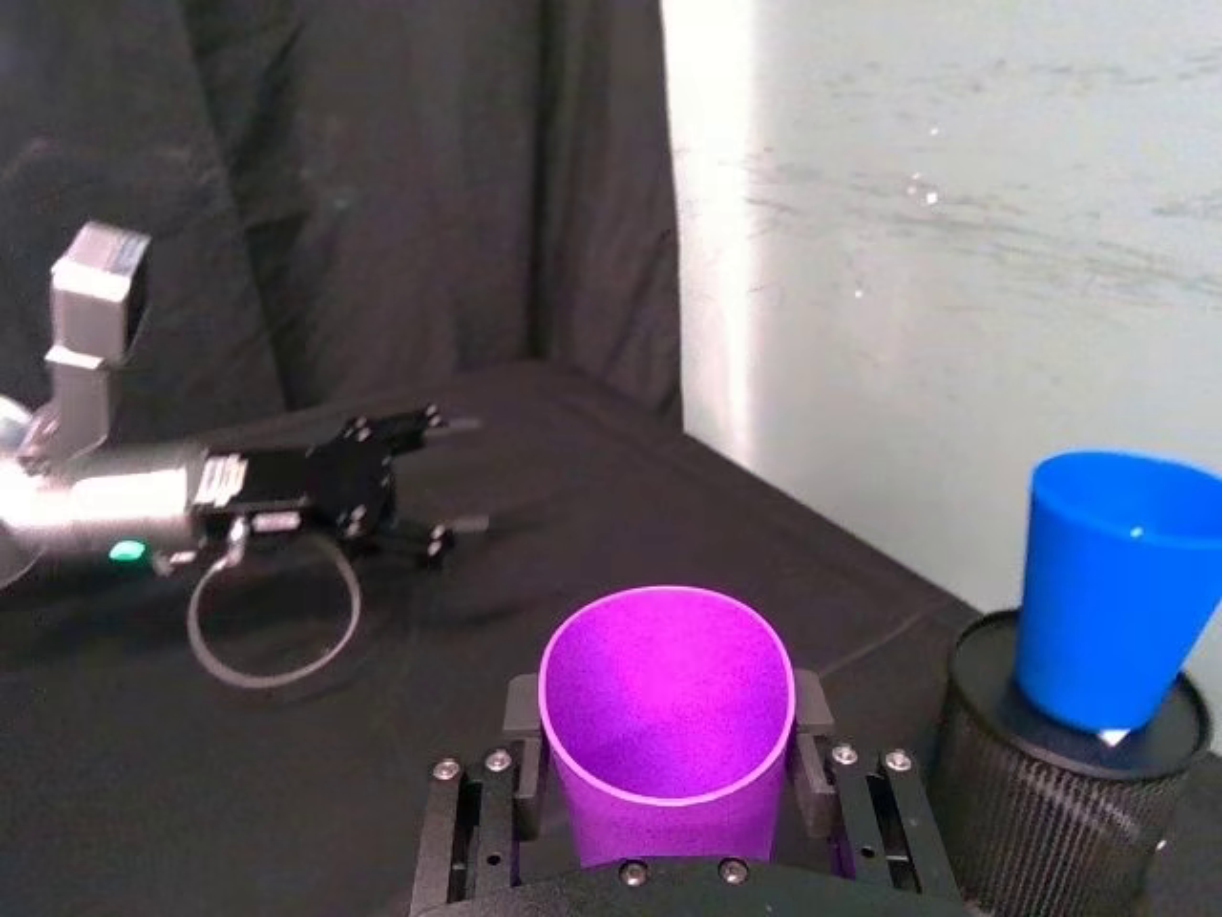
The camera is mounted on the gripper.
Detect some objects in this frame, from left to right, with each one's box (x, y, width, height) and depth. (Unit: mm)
1. black mesh container: [930, 611, 281, 306], 258 mm
2. blue cup: [1016, 451, 206, 281], 221 mm

